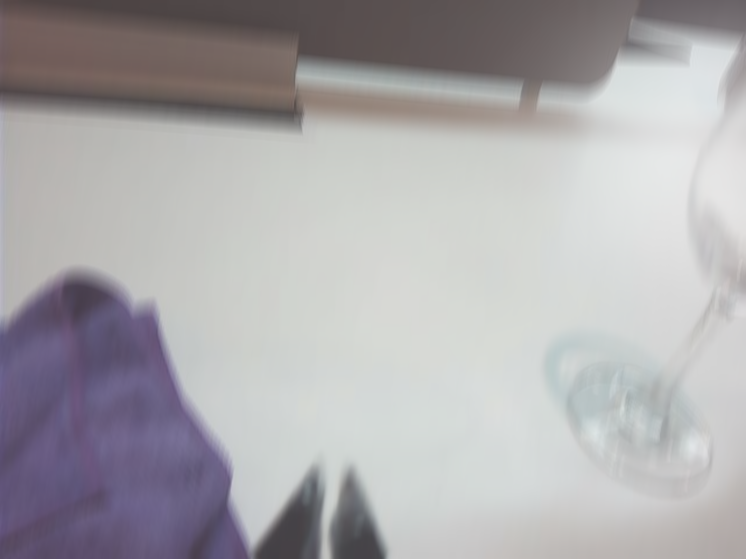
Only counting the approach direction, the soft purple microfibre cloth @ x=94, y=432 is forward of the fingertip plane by 10 centimetres.
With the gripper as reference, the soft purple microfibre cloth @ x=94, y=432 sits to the left.
